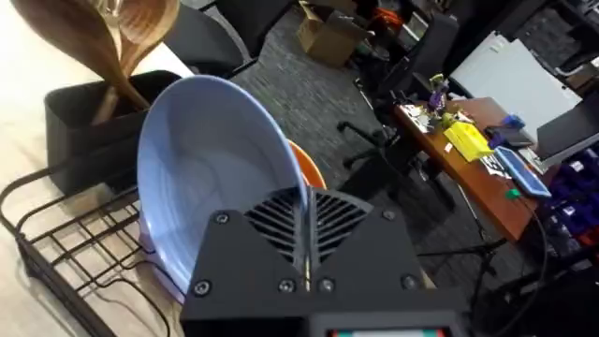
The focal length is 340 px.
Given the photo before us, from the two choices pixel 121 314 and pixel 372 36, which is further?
pixel 372 36

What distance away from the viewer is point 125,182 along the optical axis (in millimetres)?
397

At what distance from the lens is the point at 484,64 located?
2.897 m

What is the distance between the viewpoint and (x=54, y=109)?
1.050 feet

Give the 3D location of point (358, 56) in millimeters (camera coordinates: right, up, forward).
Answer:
(614, 1187, 3806)

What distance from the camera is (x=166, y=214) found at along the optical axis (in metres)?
0.243

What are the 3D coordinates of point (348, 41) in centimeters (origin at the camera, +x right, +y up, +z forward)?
(42.7, 115.7, 325.3)

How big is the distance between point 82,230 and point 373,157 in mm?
1380

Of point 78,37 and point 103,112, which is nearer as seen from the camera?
point 78,37

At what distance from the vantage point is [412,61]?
2.036 m

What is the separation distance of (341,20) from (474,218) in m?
2.085

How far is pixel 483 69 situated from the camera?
9.533 ft

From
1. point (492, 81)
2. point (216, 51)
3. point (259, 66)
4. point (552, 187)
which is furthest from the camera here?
point (552, 187)

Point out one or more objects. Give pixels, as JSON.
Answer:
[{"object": "plate", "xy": [211, 178]}]

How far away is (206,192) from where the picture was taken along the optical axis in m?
0.237

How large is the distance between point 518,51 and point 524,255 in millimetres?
1742

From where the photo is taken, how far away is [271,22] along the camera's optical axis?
1.494m

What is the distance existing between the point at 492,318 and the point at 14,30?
2.542 metres
